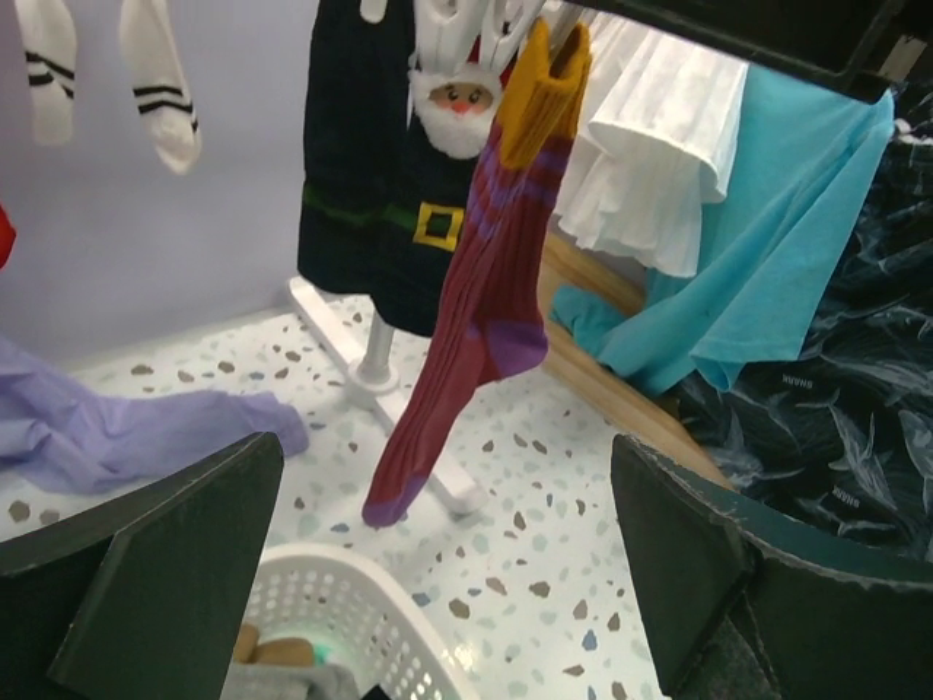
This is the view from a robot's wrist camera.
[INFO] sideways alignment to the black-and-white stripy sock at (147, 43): 23.1 cm to the left
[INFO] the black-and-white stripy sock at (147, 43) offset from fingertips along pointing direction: 36.8 cm
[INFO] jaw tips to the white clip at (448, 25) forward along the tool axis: 27.4 cm
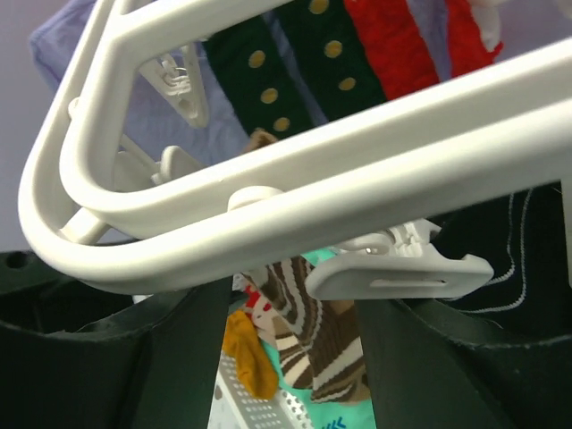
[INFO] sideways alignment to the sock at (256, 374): 4.9 cm to the left
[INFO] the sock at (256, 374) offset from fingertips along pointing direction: 6.3 cm
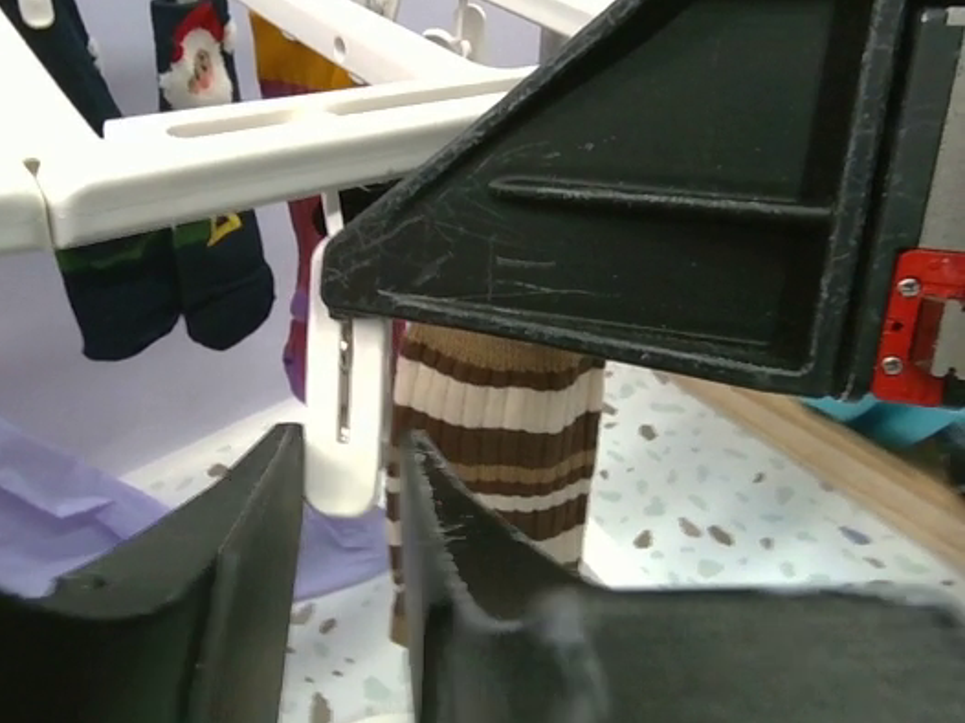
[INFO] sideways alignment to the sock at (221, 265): 9.5 cm to the left
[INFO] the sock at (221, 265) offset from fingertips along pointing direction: 24.4 cm
